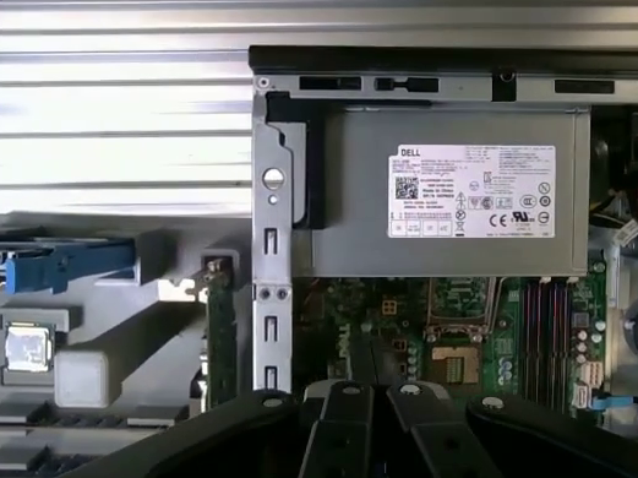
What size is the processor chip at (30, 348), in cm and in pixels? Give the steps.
Actual size ≈ 3.5 cm
Edge pixels: (5, 348), (52, 348)
Size in the image = 52 - 5 = 47 px
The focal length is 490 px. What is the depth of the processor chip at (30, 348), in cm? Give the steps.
Depth = focal length × actual size / size in the image = 490 × 3.5 / 47 = 36.5 cm
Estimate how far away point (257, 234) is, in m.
0.21
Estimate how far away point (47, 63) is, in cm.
37.2
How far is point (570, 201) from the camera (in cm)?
22.4
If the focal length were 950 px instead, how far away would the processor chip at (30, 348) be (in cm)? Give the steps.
Depth = focal length × actual size / size in the image = 950 × 3.5 / 47 = 70.7 cm
